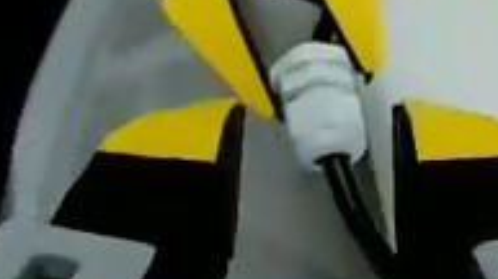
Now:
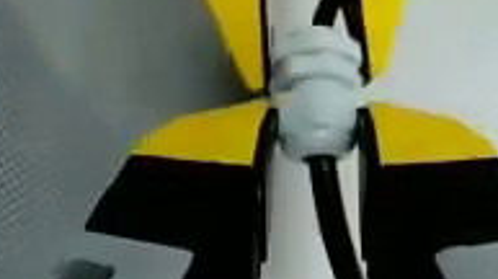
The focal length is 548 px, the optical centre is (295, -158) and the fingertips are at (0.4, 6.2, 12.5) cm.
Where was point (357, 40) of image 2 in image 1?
[340, 44]
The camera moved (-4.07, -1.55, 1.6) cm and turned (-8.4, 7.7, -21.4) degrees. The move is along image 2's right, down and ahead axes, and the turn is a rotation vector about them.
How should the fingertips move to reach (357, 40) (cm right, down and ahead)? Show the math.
Match in image 1: (340, 44)
Lens distortion: large, but it mostly cancels out here
With the camera's turn undone = (340, 44) rotated by (8.4, -7.7, 21.4) degrees = (208, -52)
Parallax in x = 208 − 357 = -149 px
Pixels from centre = 208 − 295 = -87 px
Depth = (focal length × move right − pixels from centre × move ahead) ÷ parallax = (548 × (-4.07) − (-87) × 1.6) ÷ (-149) = (-2230.36 − (-139.2)) ÷ (-149) = -2091.16 ÷ (-149) = 14.0 cm
Right of the camera ≈ 1.7 cm
Down from the camera ≈ 5.3 cm
From the fingertips = (right, down, depth) − fingertips = (1.7, 5.3, 14.0) − (0.4, 6.2, 12.5) = (1.3, -0.9, 1.5) cm
If I closed now, would that point be between the fingertips? maybe
